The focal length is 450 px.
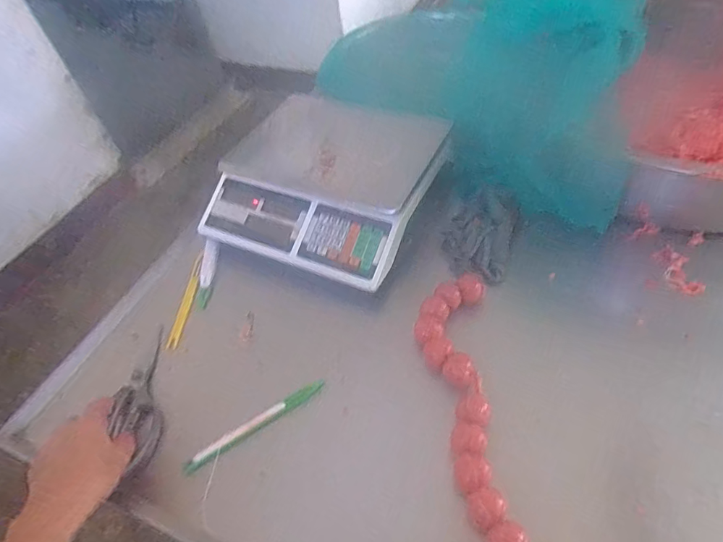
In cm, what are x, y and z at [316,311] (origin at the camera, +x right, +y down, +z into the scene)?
(-6.1, 5.6, 62.7)

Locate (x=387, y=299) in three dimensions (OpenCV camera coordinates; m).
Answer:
(0.038, 0.040, 0.644)

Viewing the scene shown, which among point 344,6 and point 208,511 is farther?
point 344,6

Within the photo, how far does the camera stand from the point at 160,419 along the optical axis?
558 millimetres

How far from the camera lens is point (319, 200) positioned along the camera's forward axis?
2.200ft

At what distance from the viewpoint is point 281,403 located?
54.9 centimetres

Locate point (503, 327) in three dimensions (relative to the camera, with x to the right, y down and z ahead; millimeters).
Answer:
(197, 78, 617)

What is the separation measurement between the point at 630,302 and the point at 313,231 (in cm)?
44.2

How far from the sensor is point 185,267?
0.701 metres

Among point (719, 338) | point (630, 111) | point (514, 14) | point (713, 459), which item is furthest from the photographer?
point (514, 14)

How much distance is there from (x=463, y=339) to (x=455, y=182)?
24.6 centimetres

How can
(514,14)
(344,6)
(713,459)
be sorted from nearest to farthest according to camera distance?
1. (713,459)
2. (514,14)
3. (344,6)

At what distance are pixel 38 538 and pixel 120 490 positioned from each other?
0.102 meters

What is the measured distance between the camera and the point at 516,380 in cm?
59.9

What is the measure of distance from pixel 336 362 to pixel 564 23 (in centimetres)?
59.7

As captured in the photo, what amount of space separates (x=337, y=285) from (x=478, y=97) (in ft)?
1.264

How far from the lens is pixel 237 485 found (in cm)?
50.5

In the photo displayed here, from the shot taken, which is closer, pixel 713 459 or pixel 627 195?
pixel 713 459

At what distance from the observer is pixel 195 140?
2254 mm

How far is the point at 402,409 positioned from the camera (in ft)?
1.890

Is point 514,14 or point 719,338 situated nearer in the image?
point 719,338

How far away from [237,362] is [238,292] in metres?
0.105

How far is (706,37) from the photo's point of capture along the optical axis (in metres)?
0.735
